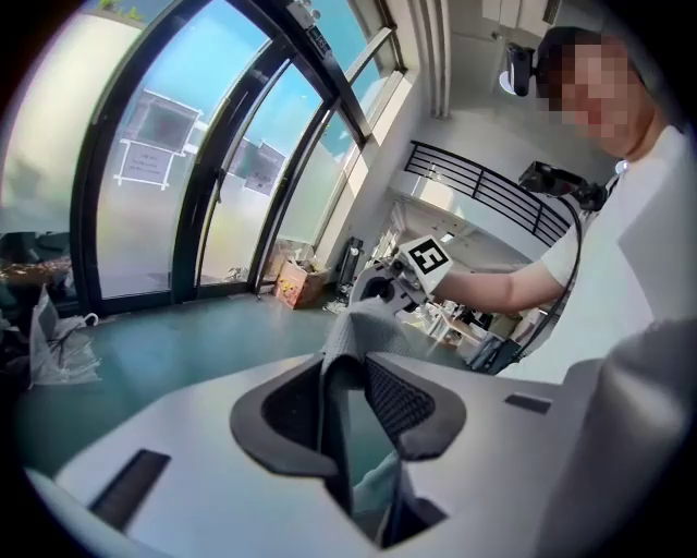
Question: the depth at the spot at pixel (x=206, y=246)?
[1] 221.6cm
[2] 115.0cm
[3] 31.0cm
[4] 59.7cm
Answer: 2

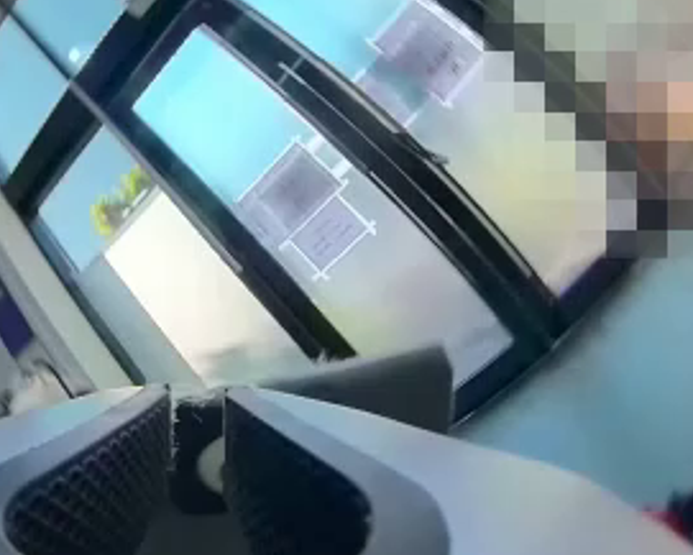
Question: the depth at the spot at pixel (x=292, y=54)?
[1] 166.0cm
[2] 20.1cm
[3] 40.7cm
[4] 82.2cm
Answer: 1

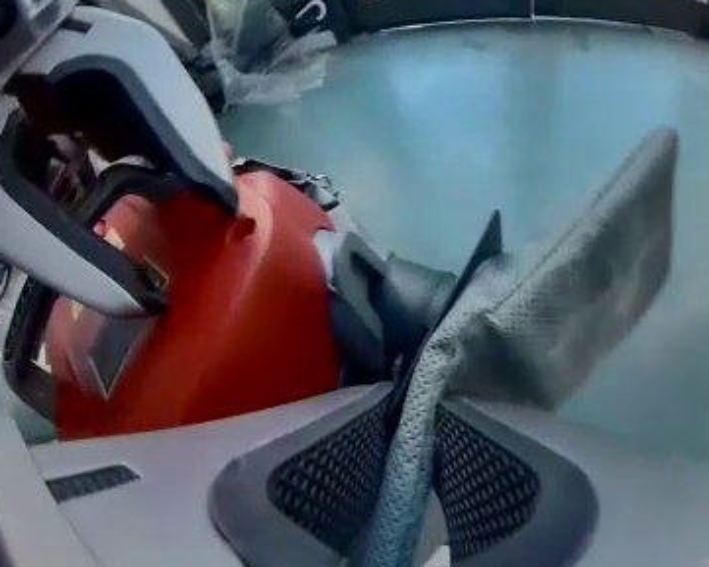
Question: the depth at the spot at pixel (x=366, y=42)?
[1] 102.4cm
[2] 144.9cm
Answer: 1

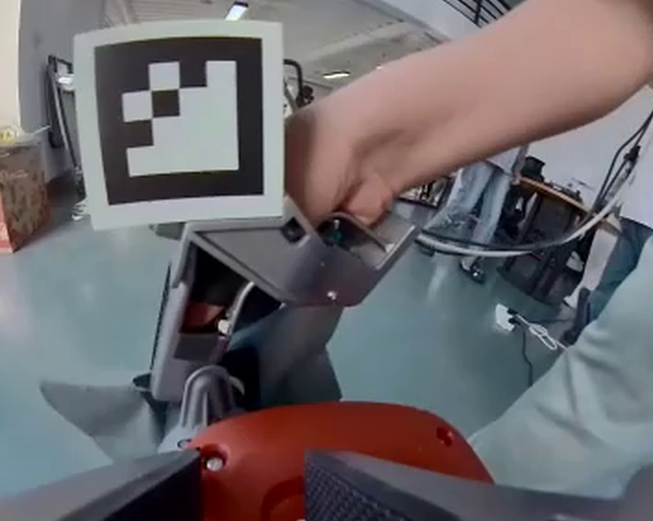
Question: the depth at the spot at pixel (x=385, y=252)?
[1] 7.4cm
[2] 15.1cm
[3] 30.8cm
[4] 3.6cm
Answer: 2

